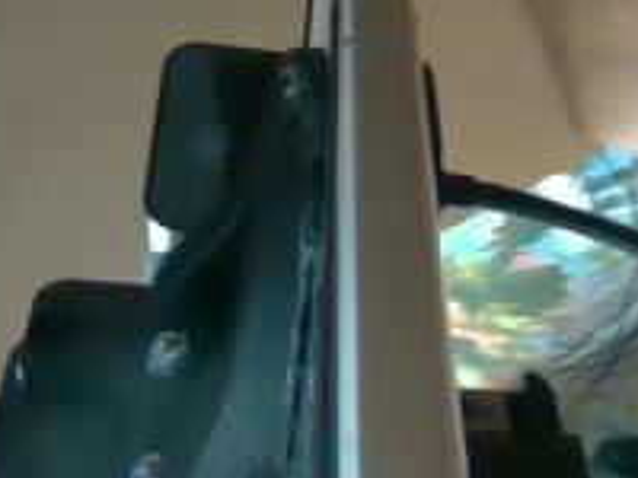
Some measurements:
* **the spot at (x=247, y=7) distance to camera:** 28.6 inches
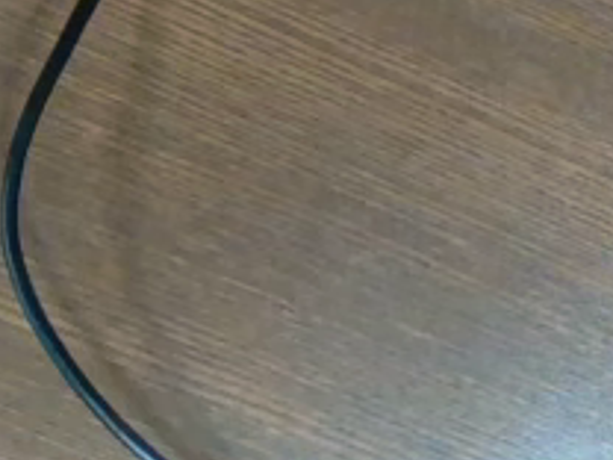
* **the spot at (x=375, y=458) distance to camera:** 11.1 inches
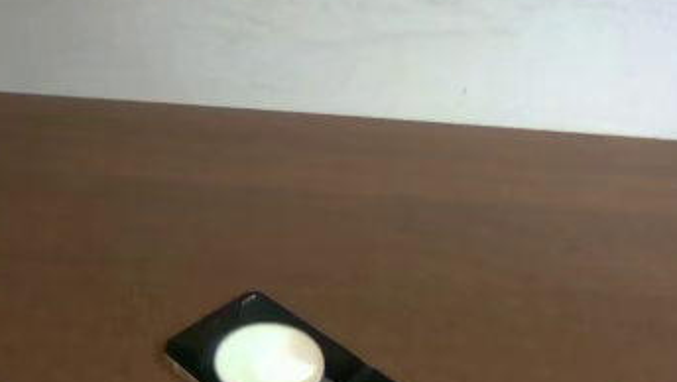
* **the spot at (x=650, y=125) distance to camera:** 25.1 inches
